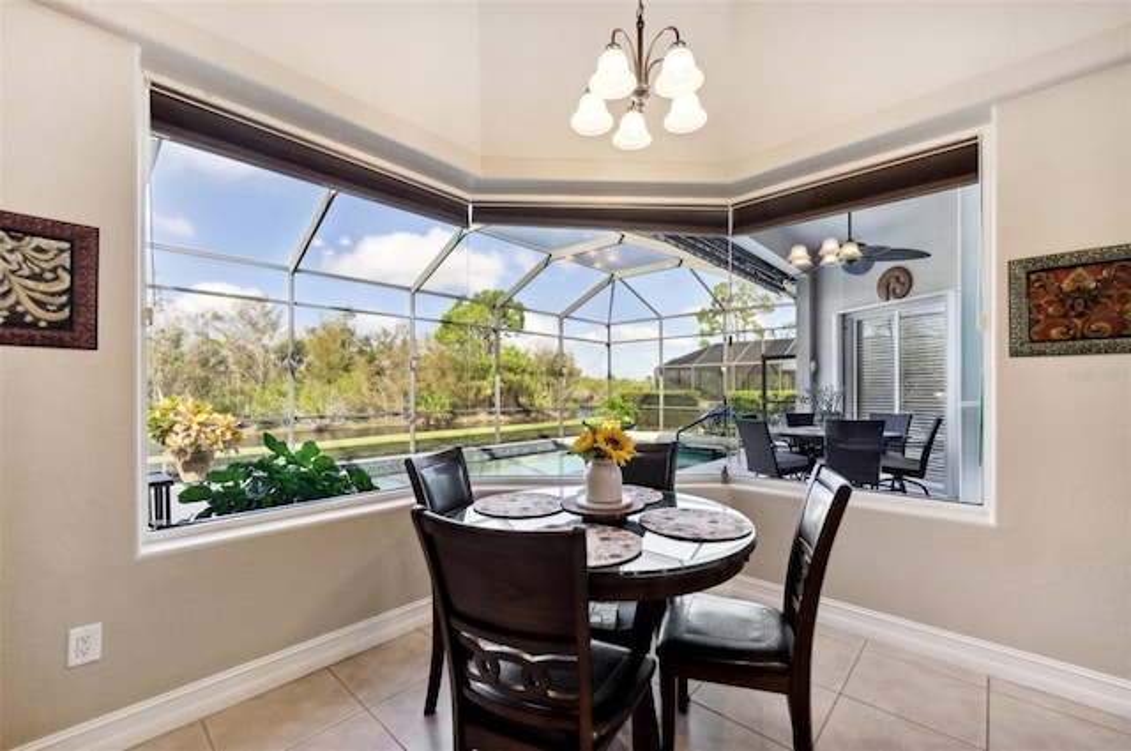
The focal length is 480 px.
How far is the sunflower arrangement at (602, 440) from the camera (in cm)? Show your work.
Opposite edges: (570, 447), (635, 447)
Physical size ≈ 26.1 cm
Apparent size = 635 - 570 = 65 px
Depth = focal length · physical size / apparent size = 480 · 26.1 / 65 = 192.7 cm
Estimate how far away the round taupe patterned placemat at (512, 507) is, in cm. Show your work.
Opposite edges: (472, 505), (562, 505)
Physical size ≈ 38.6 cm
Apparent size = 562 - 472 = 90 px
Depth = focal length · physical size / apparent size = 480 · 38.6 / 90 = 205.9 cm
